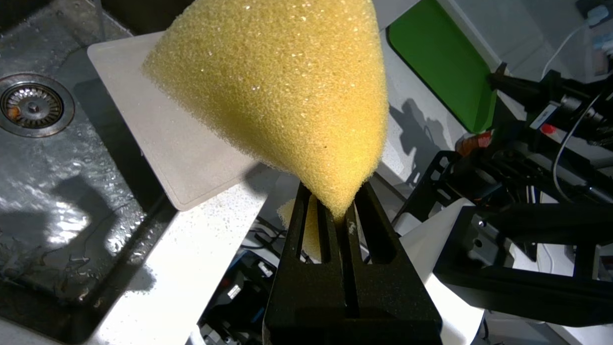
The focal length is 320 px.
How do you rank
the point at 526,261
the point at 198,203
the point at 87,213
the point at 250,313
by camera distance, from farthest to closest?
the point at 250,313, the point at 526,261, the point at 87,213, the point at 198,203

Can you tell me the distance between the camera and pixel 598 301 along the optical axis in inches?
8.19

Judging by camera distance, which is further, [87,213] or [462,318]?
[87,213]

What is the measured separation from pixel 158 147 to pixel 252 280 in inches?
30.86

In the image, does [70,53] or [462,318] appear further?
[70,53]

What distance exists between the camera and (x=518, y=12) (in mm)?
900

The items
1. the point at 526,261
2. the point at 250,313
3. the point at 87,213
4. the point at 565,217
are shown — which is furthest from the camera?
the point at 250,313

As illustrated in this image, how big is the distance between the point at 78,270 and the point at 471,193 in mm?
728

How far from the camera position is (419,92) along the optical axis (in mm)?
825

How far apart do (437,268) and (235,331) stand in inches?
36.67

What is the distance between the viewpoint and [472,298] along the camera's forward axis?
0.896 feet

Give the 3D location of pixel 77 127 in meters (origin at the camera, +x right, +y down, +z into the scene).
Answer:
(-0.415, -0.082, 0.580)

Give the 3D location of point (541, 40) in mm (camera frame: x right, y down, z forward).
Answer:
(669, -377, 918)

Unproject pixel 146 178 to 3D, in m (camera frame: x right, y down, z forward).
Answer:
(-0.309, 0.012, 0.620)

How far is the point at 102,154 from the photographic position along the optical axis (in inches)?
23.25

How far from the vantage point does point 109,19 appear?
63.8 centimetres

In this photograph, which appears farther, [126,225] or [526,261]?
[526,261]

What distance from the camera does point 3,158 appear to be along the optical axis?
0.513 m

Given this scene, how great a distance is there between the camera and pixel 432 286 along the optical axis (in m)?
0.284

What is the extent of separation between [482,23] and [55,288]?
1.199m

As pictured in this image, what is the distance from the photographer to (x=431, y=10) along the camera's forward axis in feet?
2.983

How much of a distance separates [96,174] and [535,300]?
65.2 cm

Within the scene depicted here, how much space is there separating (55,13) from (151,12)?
179mm
